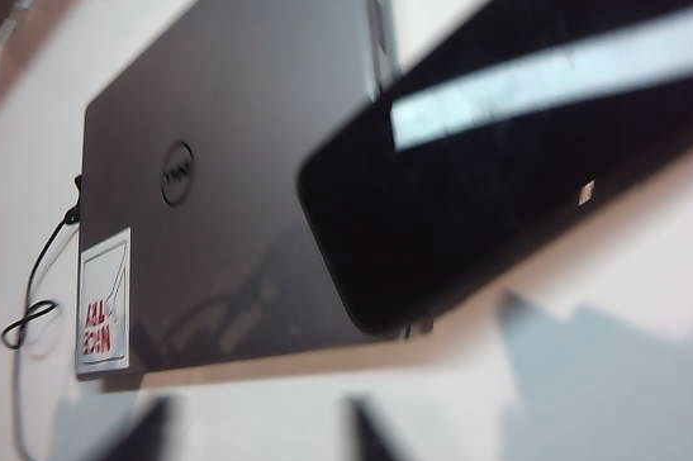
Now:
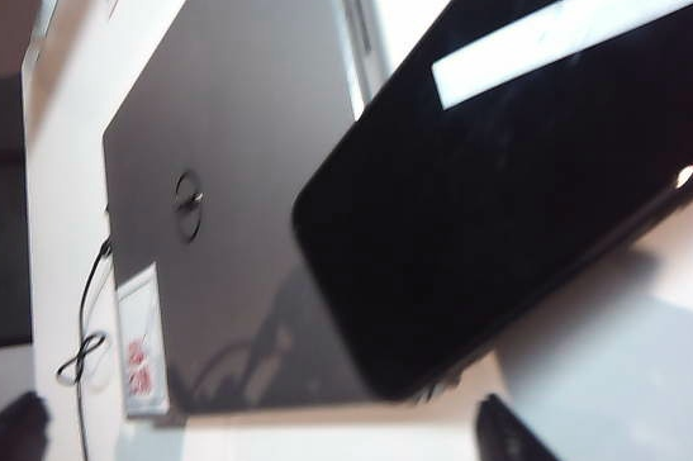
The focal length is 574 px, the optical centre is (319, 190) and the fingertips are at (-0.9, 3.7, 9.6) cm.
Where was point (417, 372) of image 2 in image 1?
[403, 307]
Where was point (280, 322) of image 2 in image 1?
[265, 276]
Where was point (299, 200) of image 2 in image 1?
[307, 161]
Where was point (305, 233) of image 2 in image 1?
[309, 192]
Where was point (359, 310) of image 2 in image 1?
[355, 257]
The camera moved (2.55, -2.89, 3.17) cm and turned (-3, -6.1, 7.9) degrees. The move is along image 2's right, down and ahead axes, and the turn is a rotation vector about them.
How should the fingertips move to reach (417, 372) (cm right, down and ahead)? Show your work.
In image 1: (403, 307)
Lens distortion: small
Without the rotation = (403, 307) rotated by (3, 6.1, -7.9) degrees = (479, 261)
Parallax in y = 261 - 372 = -111 px
Pixels from centre = 261 - 190 = 71 px
Depth = (focal length * move down - pixels from centre * move ahead) / parallax = (574 * (-2.89) - 71 * 3.17) / (-111) = (-1658.86 - 225.07) / (-111) = -1883.93 / (-111) = 17.0 cm
Right of the camera = (x - centre x) * depth / focal length = (417 - 319) * 17.0 / 574 = 2.9 cm
Down from the camera = (y - centre y) * depth / focal length = (372 - 190) * 17.0 / 574 = 5.4 cm
From the fingertips = (right, down, depth) - fingertips = (2.9, 5.4, 17.0) - (-0.9, 3.7, 9.6) = (3.8, 1.7, 7.4) cm
Is that point where the fingertips would close? no
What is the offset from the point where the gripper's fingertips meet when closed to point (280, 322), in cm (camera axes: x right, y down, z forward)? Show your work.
In image 1: (265, 276)
Lens distortion: small
Without the rotation = (265, 276) rotated by (3, 6.1, -7.9) degrees = (336, 248)
Parallax in y = 248 - 322 = -74 px
Pixels from centre = 248 - 190 = 58 px
Depth = (focal length * move down - pixels from centre * move ahead) / parallax = (574 * (-2.89) - 58 * 3.17) / (-74) = (-1658.86 - 183.86) / (-74) = -1842.72 / (-74) = 24.9 cm
Right of the camera = (x - centre x) * depth / focal length = (280 - 319) * 24.9 / 574 = -1.7 cm
Down from the camera = (y - centre y) * depth / focal length = (322 - 190) * 24.9 / 574 = 5.7 cm
From the fingertips = (right, down, depth) - fingertips = (-1.7, 5.7, 24.9) - (-0.9, 3.7, 9.6) = (-0.8, 2.0, 15.3) cm
Is that point where the fingertips would close? no
